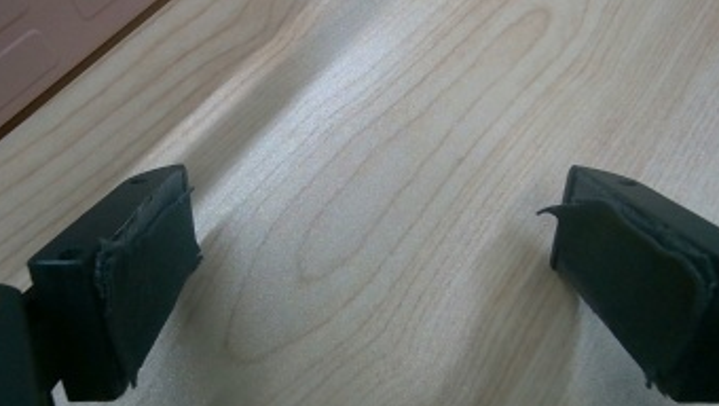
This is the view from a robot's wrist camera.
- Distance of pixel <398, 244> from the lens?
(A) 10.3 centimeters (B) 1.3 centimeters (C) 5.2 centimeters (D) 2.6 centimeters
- (A) 10.3 centimeters
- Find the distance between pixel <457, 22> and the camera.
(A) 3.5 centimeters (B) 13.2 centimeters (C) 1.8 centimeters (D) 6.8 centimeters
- (B) 13.2 centimeters
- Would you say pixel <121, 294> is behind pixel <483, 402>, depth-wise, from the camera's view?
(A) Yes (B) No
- (B) No
